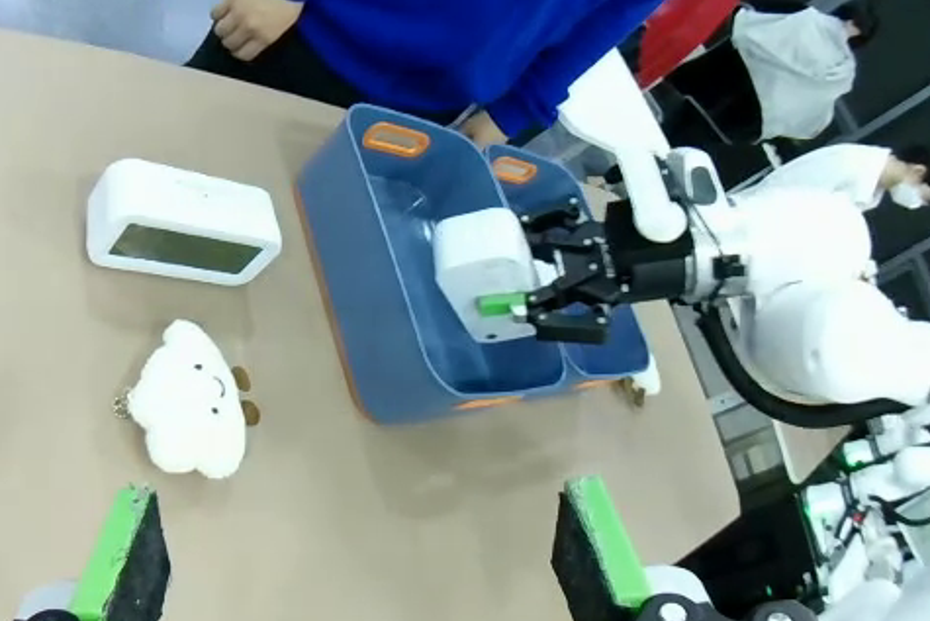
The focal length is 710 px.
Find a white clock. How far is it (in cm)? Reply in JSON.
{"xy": [157, 218], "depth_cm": 45.2}
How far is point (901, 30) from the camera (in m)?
2.732
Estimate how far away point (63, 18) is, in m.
1.679
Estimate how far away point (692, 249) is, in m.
0.525
